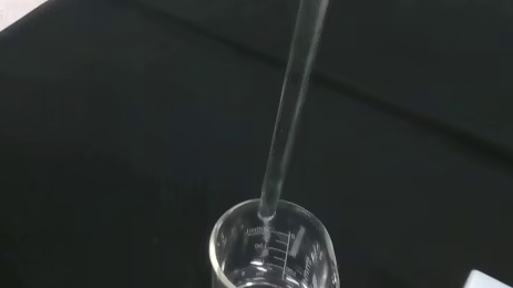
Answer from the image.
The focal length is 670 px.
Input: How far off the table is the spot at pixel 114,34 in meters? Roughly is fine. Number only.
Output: 0.00
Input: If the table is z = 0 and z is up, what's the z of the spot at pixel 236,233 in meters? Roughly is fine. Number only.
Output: 0.08
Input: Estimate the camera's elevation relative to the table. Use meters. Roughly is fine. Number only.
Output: 0.40
